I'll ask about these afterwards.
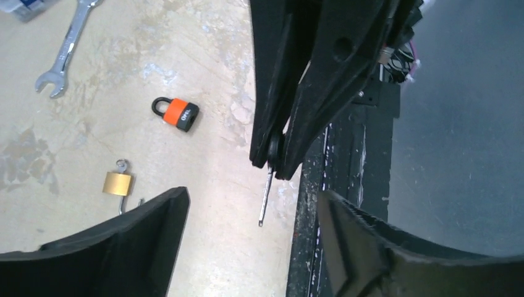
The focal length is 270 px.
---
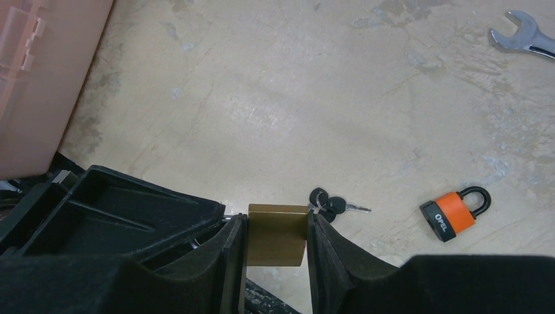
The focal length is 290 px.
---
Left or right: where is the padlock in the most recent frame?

right

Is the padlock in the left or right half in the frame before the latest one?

left

